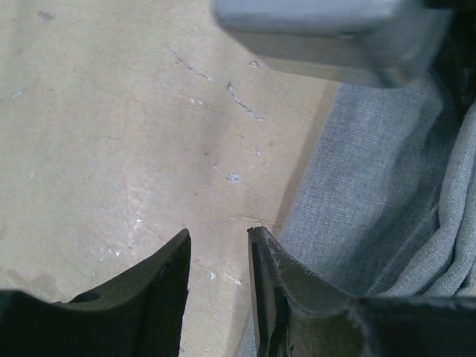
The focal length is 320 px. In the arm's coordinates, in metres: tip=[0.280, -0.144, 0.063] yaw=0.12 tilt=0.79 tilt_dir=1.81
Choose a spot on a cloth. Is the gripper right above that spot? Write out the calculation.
Cloth: pixel (384, 230)
Going straight down, the gripper lands at: (239, 217)
Offset right in the picture ≈ 0.085 m
Offset up in the picture ≈ -0.004 m
Picture right, in the arm's axes = (cos(yaw), sin(yaw)) = (cos(0.12), sin(0.12)) = (0.993, 0.120)
Picture up, in the arm's axes = (-sin(yaw), cos(yaw)) = (-0.120, 0.993)
Move = offset right × picture right + offset up × picture up = 0.085 × (0.993, 0.120) + (-0.004) × (-0.120, 0.993) = (0.085, 0.006) m
Target = tip + move = (0.280, -0.144) + (0.085, 0.006) = (0.365, -0.138) m
Length of the move = √(0.085² + 0.006²) = 0.085 m
Lined up (within 0.02 m)? 0.085 ≥ 0.02, so no
